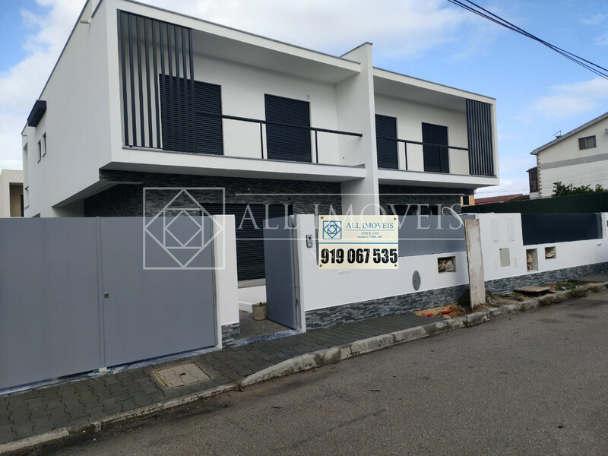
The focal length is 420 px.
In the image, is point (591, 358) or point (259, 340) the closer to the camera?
point (591, 358)

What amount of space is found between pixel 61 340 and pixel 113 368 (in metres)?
0.79

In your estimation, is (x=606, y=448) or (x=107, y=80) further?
(x=107, y=80)

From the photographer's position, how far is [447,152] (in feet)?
54.9

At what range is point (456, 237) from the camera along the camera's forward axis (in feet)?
32.4

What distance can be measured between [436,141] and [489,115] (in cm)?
208

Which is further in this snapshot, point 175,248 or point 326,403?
point 175,248

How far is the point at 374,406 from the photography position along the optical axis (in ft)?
14.4

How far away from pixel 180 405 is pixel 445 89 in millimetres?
13356

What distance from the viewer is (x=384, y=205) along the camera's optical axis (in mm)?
14430

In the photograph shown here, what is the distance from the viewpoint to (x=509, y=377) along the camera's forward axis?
16.7ft

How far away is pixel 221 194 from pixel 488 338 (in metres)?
6.94

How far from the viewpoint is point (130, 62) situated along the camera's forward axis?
874 centimetres

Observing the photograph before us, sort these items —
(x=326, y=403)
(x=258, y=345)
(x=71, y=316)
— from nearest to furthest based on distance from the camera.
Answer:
(x=326, y=403)
(x=71, y=316)
(x=258, y=345)

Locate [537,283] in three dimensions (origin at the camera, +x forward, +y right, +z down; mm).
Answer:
(11797, 6542, 1564)

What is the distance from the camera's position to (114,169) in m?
9.09

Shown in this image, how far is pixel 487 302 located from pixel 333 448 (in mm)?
7323

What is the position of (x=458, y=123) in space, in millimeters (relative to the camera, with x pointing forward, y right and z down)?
(17047, 6257, -4227)

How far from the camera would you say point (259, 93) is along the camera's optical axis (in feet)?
38.9

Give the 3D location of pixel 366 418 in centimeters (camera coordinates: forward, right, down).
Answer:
(411, 61, 185)

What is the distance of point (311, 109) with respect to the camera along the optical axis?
12.9 metres

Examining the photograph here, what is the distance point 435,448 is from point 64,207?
14.1 meters

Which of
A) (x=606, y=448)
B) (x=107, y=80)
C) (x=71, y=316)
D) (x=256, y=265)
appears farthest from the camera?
(x=256, y=265)
